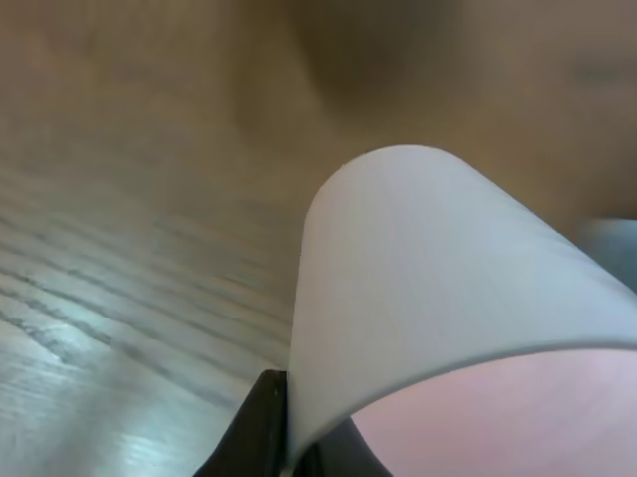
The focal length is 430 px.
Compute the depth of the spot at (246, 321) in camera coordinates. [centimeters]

24.5

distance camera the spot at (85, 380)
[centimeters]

22.3

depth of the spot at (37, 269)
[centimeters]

20.6

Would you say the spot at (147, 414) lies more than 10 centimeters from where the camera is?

yep

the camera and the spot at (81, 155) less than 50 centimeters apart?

yep

